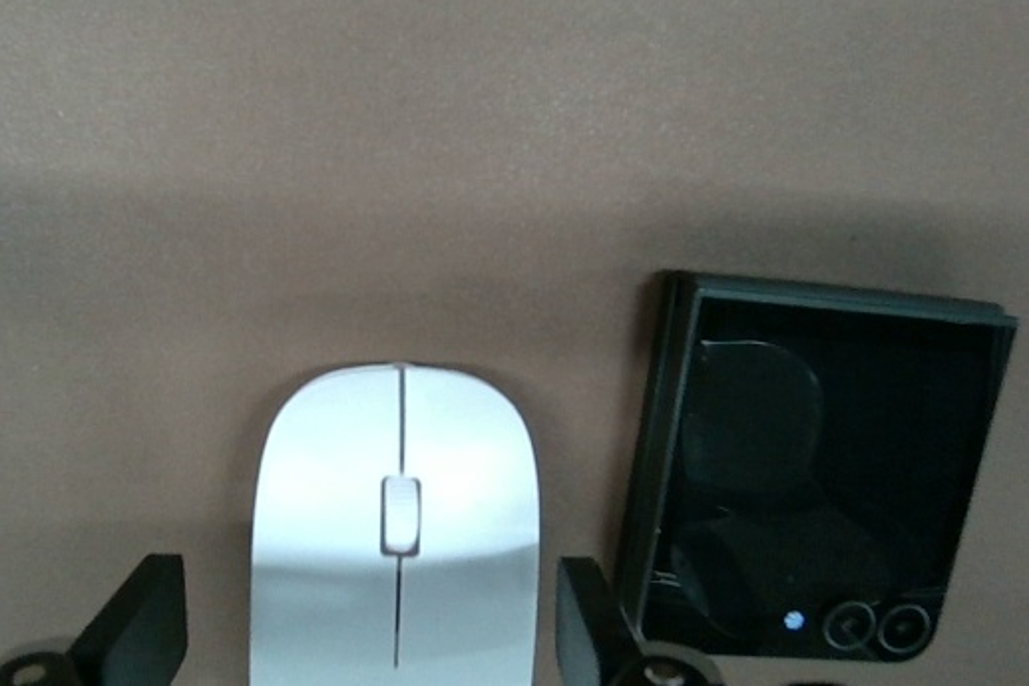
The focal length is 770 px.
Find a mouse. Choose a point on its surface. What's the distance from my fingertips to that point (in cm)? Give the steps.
Where the fingertips would meet: pixel (369, 614), depth: about 16.4 cm
Mouse: pixel (397, 508), depth: about 14.6 cm
Forward = object depth - fingertip depth = 14.6 - 16.4 = -1.8 cm
Right of the fingertips: about 0.6 cm
Down from the fingertips: about -2.7 cm
Distance = sqrt(forward^2 + right^2 + down^2) = sqrt((-1.8)^2 + 0.6^2 + (-2.7)^2) = 3.3 cm
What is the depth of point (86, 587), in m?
0.165
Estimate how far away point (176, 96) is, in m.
0.150
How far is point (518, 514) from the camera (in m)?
0.150
